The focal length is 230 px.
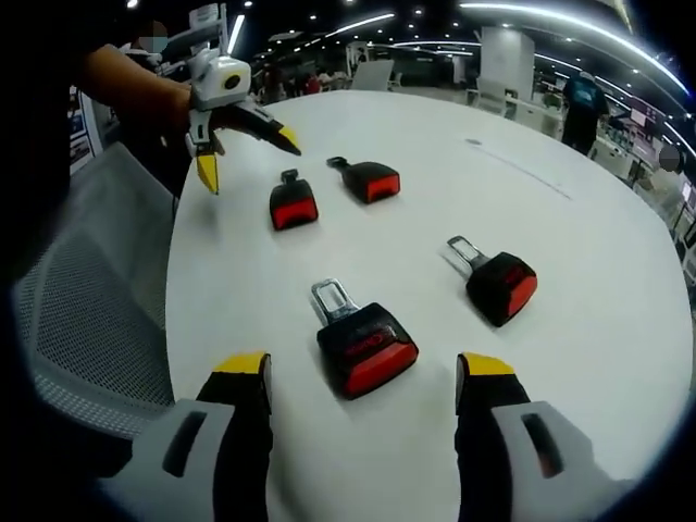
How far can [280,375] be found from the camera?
13.5 cm

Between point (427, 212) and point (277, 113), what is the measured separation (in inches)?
40.57

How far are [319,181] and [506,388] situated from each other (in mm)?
329

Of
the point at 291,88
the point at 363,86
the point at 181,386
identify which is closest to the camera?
the point at 181,386

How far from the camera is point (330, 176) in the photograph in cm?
33.4

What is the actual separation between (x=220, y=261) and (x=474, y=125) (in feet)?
2.55

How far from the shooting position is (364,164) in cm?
28.7

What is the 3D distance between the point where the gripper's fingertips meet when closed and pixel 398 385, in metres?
0.03

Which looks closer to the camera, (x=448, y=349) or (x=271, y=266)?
(x=448, y=349)

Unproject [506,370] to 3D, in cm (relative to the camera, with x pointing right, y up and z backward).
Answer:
(6.6, -4.9, -7.6)

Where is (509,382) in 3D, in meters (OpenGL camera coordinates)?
(0.063, -0.051, -0.068)

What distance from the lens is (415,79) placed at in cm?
415.5

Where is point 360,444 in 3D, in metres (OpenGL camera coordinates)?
(0.003, -0.107, -0.101)

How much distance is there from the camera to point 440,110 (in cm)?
73.3

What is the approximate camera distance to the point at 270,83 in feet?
12.03

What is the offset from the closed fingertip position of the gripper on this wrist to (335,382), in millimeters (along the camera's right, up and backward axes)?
(-16, -17, -6)

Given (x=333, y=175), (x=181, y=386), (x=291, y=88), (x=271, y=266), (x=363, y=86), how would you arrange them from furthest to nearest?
(x=291, y=88), (x=363, y=86), (x=333, y=175), (x=271, y=266), (x=181, y=386)

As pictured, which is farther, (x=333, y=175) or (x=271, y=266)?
(x=333, y=175)

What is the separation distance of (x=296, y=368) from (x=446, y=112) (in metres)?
0.94

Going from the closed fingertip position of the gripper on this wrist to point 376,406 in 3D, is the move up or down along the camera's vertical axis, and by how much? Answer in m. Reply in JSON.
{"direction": "down", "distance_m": 0.027}

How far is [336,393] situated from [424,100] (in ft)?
4.03

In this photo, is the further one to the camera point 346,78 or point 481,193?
point 346,78

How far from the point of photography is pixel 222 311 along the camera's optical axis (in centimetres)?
17.4

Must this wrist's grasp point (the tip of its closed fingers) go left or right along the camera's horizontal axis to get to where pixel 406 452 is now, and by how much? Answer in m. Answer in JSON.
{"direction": "right", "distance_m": 0.025}

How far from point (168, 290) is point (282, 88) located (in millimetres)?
5362

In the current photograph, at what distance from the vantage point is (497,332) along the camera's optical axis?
14.2 centimetres

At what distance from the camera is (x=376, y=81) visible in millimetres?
1278
